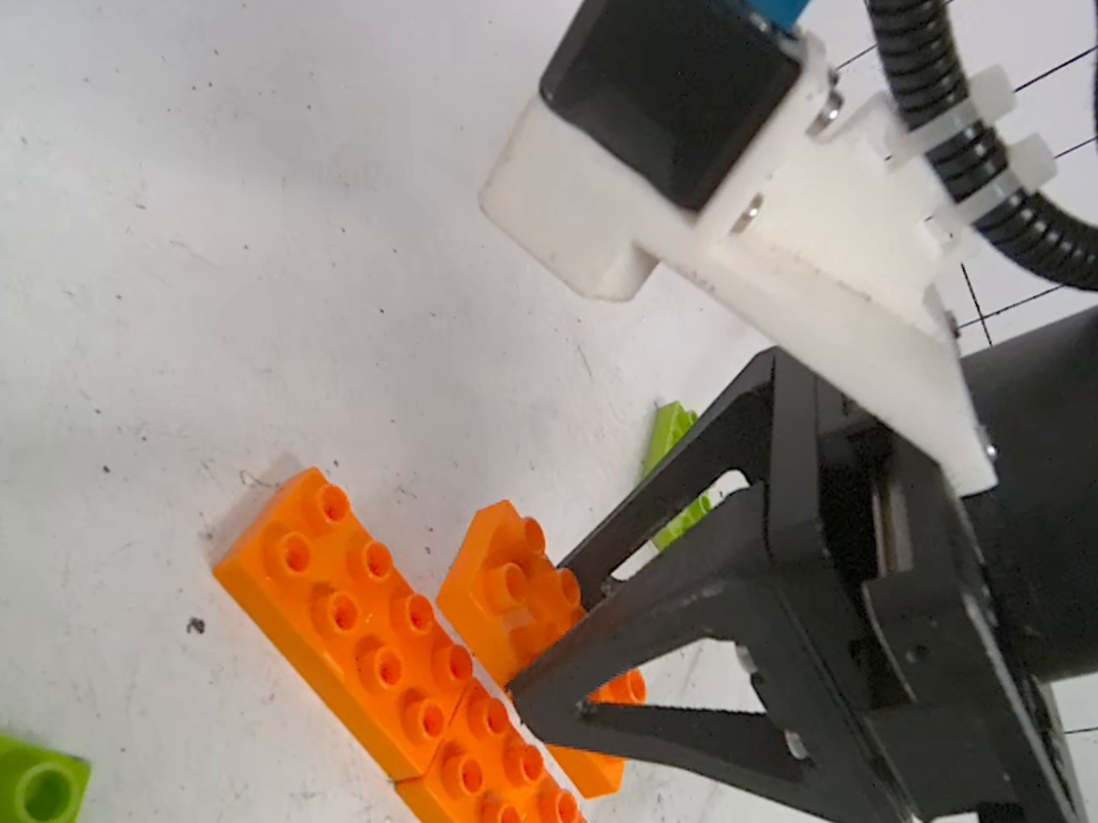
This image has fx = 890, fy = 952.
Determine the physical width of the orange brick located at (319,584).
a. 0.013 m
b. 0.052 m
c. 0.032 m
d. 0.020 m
c
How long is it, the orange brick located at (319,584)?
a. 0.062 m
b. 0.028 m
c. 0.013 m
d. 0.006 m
a
